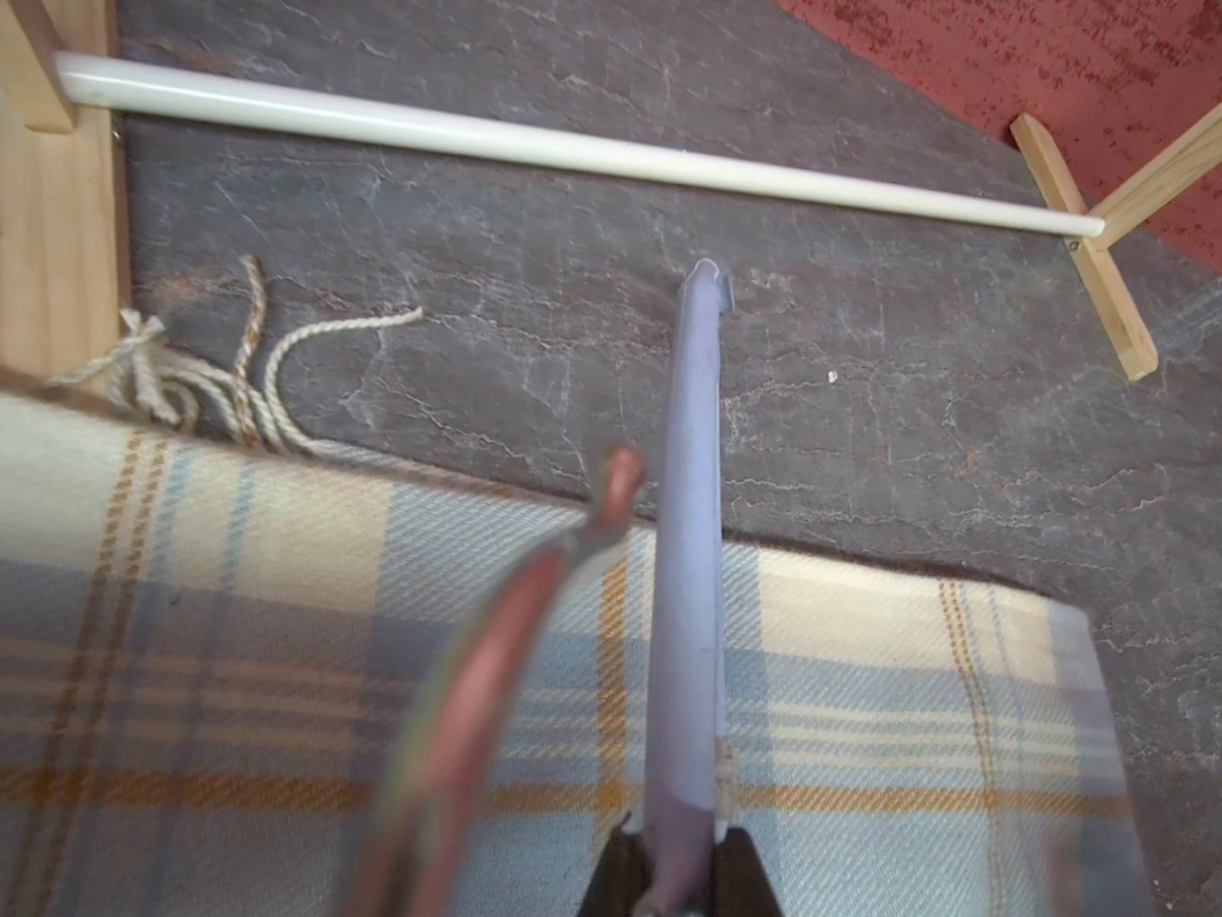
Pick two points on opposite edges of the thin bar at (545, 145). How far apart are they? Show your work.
Physical span ≈ 57.4 cm
Endpoints: (60, 76), (1104, 225)
Span in pixels = √((1104 - 60)² + (225 - 76)²) = 1055 px
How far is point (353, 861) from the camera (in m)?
0.15
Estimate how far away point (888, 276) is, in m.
0.36
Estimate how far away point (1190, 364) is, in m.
0.48
